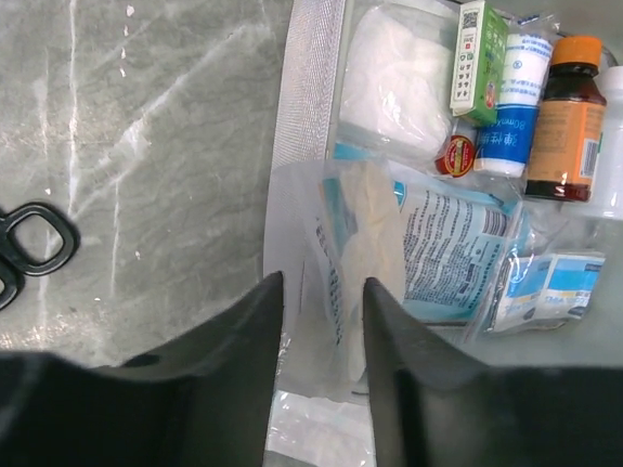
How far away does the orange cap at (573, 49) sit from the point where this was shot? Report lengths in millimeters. Looks like 255 millimeters.
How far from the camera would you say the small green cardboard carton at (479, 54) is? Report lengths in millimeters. I'd estimate 223 millimeters.
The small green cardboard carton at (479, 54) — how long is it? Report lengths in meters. I'd say 0.06 meters.
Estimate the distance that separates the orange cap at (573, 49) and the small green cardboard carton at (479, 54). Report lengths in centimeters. 8 centimeters or so.
